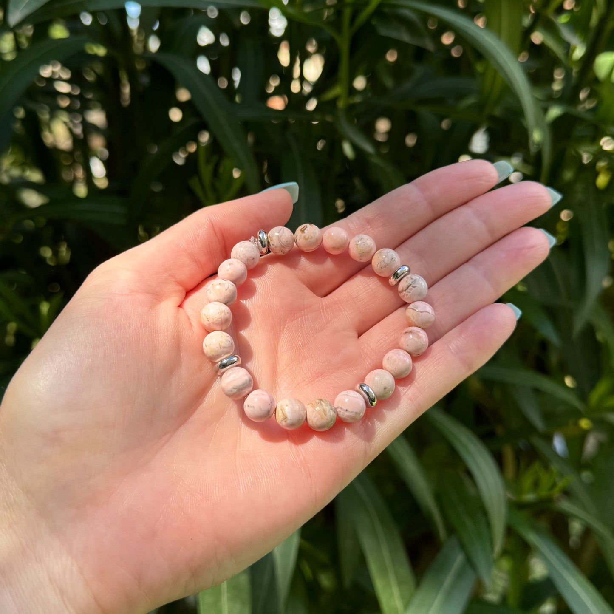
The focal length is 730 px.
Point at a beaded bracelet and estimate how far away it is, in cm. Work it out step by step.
Pixel: (348, 397)
Edges: (208, 331), (433, 320)
Apparent size = √((433 − 208)² + (331 − 320)²) = 225 px
True size ≈ 6.7 cm
Distance = focal length × true size / apparent size = 730 × 6.7 / 225 = 21.7 cm
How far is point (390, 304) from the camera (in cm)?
23.7
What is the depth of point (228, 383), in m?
0.21
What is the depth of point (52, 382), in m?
0.19
